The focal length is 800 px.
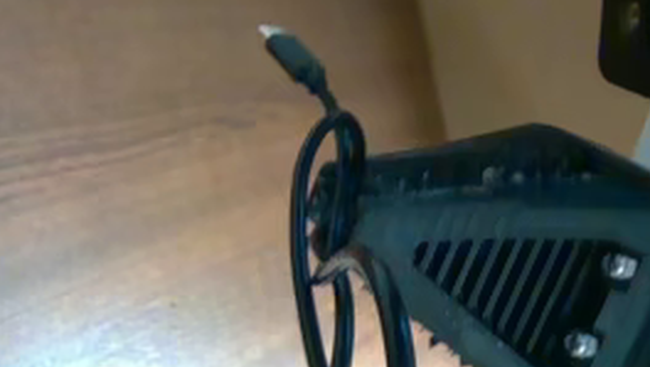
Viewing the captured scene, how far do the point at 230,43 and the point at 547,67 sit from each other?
440mm

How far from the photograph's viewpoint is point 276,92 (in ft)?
2.430

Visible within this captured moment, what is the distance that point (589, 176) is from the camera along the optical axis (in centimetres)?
18.3

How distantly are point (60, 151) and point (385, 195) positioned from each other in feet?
1.321

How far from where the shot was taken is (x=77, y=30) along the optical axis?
56.1 centimetres

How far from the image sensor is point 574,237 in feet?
0.579

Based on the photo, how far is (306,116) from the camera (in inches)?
30.47

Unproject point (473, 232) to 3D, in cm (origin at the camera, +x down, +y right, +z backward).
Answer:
(1.1, 3.4, -17.6)

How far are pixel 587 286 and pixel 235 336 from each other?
496mm

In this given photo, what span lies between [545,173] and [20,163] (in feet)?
1.314

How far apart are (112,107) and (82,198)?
71mm

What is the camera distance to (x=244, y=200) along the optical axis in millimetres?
682

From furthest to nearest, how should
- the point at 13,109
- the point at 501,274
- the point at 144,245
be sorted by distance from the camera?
the point at 144,245
the point at 13,109
the point at 501,274

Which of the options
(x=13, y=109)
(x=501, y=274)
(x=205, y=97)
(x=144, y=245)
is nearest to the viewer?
(x=501, y=274)

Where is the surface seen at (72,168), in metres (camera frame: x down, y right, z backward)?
(-0.010, -0.162, -0.541)

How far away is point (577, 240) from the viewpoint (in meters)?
0.176

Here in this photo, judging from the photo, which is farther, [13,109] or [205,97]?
[205,97]

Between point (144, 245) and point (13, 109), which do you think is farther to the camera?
point (144, 245)

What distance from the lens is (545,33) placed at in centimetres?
95.2

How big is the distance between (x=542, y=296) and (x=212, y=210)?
48.7 centimetres

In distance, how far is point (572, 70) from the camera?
0.944m

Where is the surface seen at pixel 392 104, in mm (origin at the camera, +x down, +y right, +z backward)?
(-92, 81, -930)
